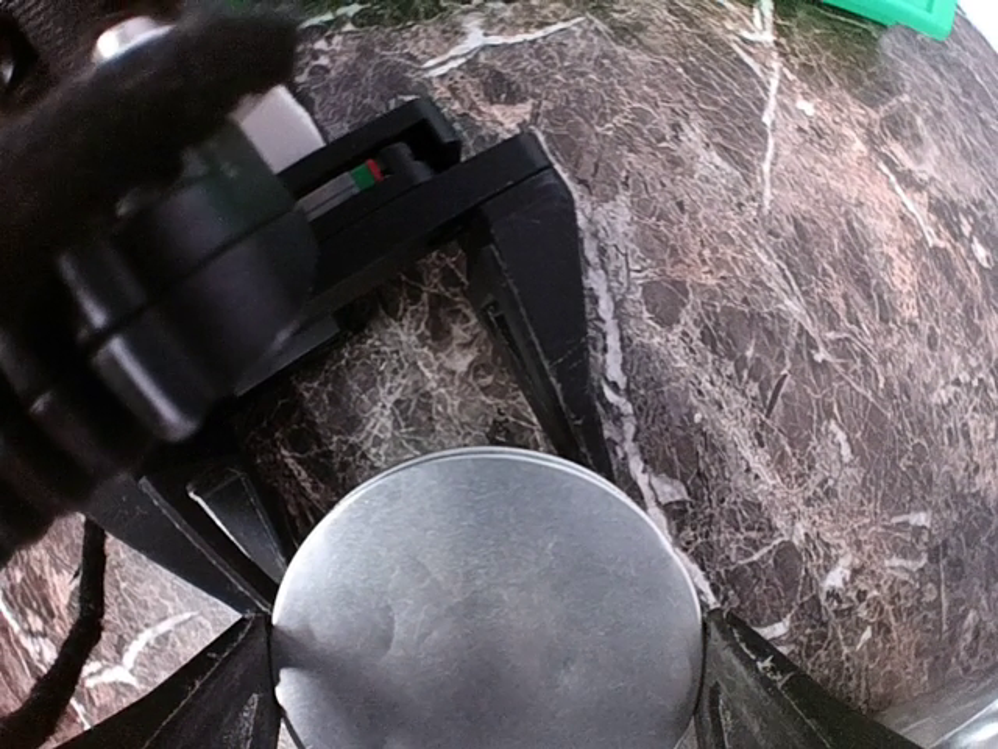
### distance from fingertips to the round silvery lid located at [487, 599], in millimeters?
Estimated at 14 millimeters.

